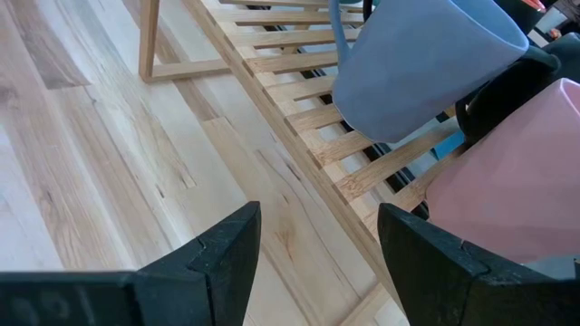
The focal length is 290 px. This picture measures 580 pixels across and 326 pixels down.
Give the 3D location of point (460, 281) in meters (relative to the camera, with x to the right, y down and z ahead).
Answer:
(0.035, 0.025, 0.062)

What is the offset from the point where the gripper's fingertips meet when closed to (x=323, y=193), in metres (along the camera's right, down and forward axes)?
(0.007, 0.000, 0.086)

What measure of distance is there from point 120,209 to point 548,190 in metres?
0.327

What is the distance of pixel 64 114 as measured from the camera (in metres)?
0.311

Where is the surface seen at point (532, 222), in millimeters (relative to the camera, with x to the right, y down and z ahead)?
(121, 29, 151)

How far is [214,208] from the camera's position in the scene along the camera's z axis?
1.075 ft

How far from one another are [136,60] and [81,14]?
0.330 ft

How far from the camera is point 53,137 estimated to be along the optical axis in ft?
0.964

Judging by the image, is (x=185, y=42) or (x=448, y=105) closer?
(x=448, y=105)

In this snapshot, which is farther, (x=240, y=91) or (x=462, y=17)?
(x=240, y=91)

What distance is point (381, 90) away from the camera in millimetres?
196

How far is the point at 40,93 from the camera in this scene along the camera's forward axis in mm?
312

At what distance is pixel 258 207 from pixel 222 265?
1.43 inches

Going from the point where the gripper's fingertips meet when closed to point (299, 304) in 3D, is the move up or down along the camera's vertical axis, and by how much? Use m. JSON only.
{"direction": "down", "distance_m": 0.130}

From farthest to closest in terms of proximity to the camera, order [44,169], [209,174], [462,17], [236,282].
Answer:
[209,174], [44,169], [462,17], [236,282]

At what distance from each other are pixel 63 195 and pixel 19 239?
4.7 cm

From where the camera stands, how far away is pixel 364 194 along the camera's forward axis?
194 millimetres

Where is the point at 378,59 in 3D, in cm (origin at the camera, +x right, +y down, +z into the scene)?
(5.3, -6.9, 19.0)

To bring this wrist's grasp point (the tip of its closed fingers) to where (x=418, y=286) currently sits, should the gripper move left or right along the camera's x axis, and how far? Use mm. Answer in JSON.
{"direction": "right", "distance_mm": 22}

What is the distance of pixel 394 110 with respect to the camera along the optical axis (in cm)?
20.0

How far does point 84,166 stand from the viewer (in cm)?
29.2

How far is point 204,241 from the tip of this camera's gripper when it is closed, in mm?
49

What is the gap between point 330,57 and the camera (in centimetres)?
27.0

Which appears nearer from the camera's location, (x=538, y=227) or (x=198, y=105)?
(x=538, y=227)

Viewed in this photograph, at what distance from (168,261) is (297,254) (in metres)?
0.294

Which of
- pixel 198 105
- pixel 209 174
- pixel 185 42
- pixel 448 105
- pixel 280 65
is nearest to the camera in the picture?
pixel 448 105

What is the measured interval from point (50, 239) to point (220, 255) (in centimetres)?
26.8
